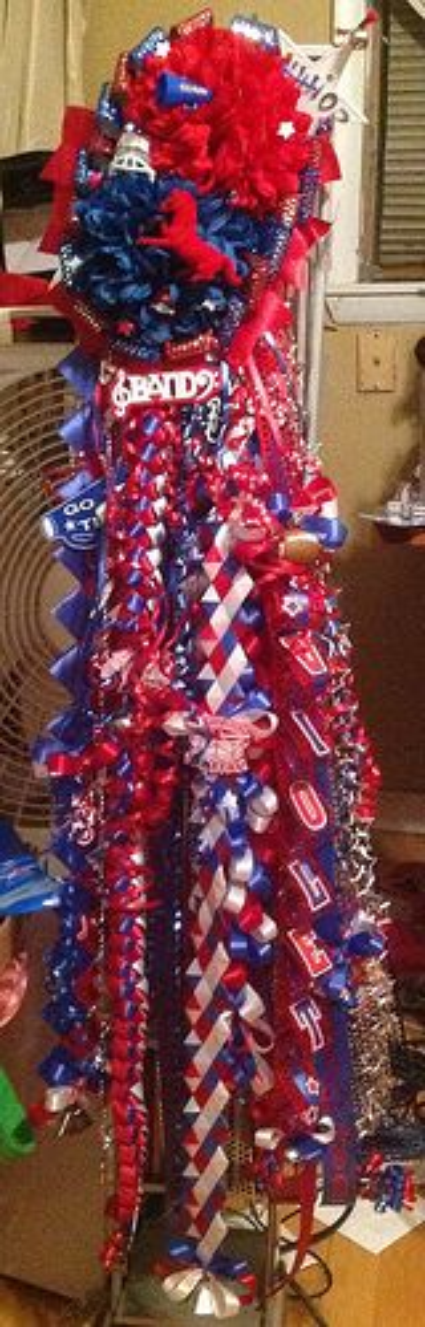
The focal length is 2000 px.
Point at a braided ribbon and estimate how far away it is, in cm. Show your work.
Pixel: (216, 898)
Endpoints: (205, 1264), (221, 526)
Apparent size = sqrt((221 - 205)^2 + (1264 - 526)^2) = 738 px
Real size ≈ 76.0 cm
Depth = focal length * real size / apparent size = 2000 * 76.0 / 738 = 206.0 cm
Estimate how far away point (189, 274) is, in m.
1.911
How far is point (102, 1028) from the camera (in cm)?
213.9
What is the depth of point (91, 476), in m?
2.037
